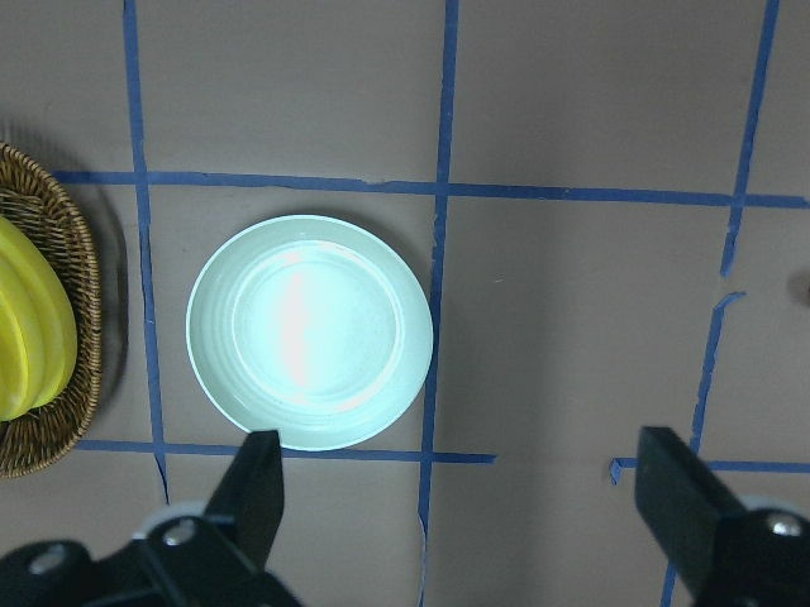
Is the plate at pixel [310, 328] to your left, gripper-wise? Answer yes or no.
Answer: yes
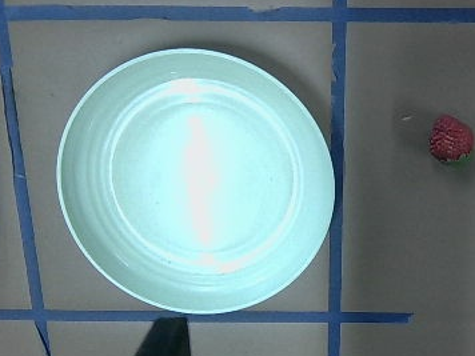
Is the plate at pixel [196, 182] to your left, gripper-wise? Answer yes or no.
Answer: yes
